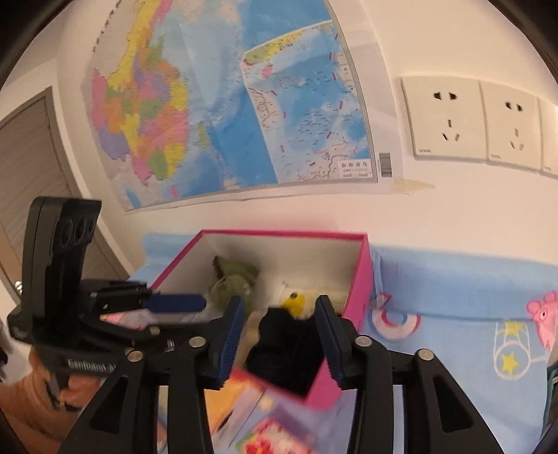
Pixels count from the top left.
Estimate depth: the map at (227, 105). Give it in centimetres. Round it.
24

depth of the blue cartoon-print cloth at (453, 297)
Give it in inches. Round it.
8

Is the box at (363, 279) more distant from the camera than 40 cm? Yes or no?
no

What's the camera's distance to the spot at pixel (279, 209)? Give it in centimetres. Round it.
32

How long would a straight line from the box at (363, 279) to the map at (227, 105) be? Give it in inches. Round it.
11

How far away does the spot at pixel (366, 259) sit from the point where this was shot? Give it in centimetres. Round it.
21

